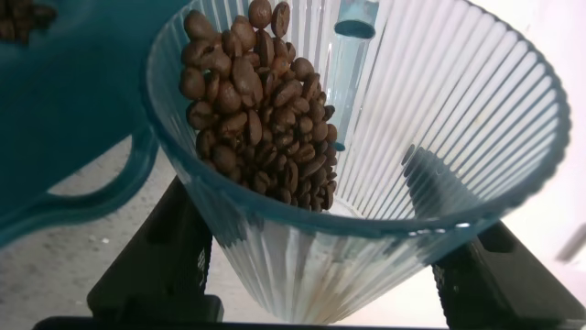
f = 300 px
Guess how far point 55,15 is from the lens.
Roughly 13.9 centimetres from the viewpoint.
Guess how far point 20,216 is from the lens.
Roughly 8.8 centimetres from the viewpoint.
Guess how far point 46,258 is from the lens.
Roughly 16.7 centimetres from the viewpoint.
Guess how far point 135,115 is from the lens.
Roughly 12.0 centimetres from the viewpoint.
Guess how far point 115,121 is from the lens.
Roughly 11.8 centimetres from the viewpoint.
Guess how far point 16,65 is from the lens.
Roughly 13.0 centimetres from the viewpoint.
